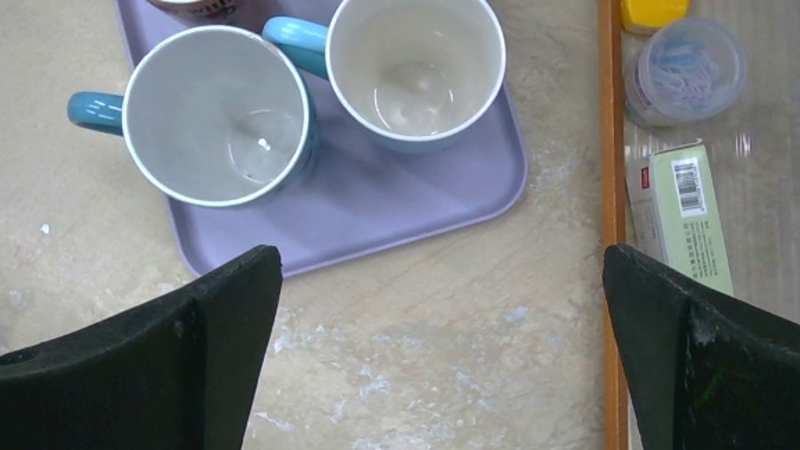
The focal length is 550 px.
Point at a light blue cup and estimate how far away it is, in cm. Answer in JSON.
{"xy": [410, 53], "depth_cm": 33.1}
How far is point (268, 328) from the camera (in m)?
0.14
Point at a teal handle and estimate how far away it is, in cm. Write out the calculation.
Pixel: (95, 111)
Opposite edges: (67, 106), (122, 115)
Span in the image = sqrt((122 - 67)**2 + (115 - 106)**2) = 56 px
Physical span ~ 2.7 cm
Distance = focal length * physical span / span in the image = 550 * 2.7 / 56 = 26.5 cm
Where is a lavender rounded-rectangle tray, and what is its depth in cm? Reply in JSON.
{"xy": [370, 199], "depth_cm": 34.7}
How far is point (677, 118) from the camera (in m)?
0.32
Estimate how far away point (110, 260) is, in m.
0.34
